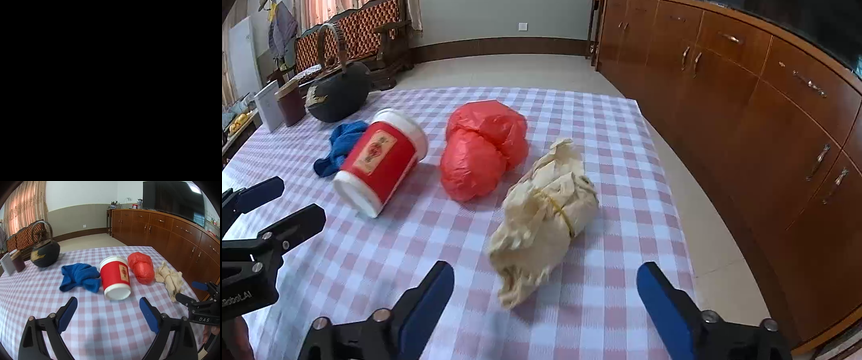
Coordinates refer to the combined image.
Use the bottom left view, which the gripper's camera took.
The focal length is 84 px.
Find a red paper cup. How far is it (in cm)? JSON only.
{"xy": [115, 277], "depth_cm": 15.6}
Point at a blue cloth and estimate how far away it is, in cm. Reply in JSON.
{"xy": [79, 276], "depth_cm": 18.5}
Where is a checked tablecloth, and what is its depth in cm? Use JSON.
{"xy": [41, 305], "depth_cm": 15.6}
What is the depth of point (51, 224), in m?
1.62
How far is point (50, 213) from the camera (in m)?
1.39
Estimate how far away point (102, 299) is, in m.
0.18
